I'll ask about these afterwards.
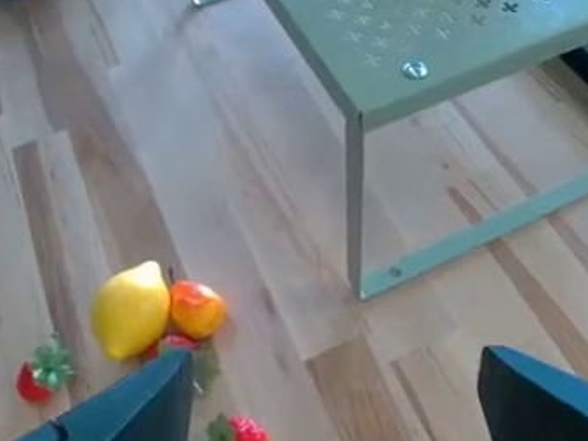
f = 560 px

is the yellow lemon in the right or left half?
Left.
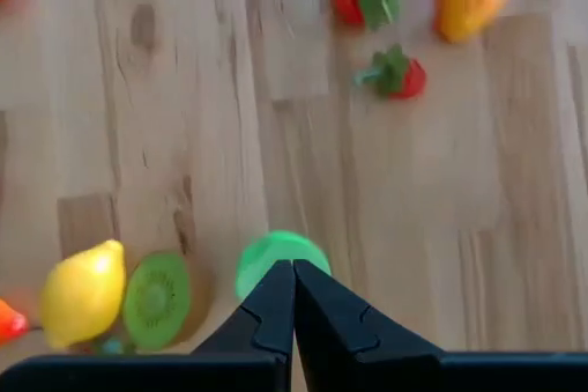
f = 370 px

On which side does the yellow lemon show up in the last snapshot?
Left.
